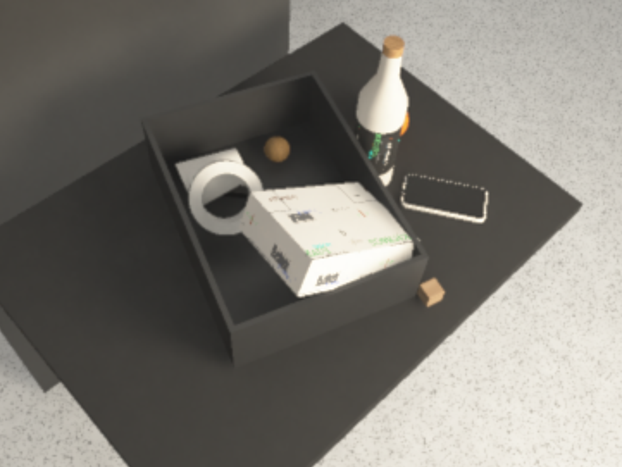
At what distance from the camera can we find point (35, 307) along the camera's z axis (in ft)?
3.574

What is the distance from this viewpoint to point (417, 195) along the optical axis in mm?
1224

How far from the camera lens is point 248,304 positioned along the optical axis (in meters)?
1.104

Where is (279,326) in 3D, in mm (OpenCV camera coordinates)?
(-42, 128, 1000)

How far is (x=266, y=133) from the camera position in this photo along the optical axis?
4.226 ft

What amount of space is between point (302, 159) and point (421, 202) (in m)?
0.221

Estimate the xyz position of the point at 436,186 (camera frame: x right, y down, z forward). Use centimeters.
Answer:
(21.8, -8.0, 123.6)

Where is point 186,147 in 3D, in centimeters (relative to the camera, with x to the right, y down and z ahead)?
(-21.0, -14.6, 123.0)

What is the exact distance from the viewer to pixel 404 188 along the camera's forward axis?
4.041 feet

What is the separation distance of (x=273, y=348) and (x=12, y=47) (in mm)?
638

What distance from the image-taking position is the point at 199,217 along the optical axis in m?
1.094

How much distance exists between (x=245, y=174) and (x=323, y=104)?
0.686ft

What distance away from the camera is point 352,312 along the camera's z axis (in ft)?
3.515

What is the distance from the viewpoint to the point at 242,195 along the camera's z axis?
3.951 feet

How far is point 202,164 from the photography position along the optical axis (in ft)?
3.758

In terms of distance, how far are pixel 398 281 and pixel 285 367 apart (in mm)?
207
